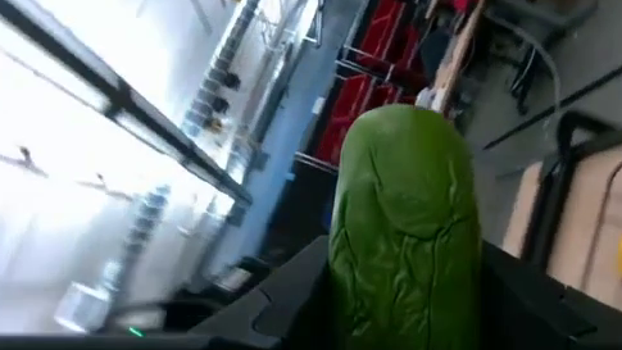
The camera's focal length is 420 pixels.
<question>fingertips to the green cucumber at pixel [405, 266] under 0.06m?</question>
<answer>yes</answer>
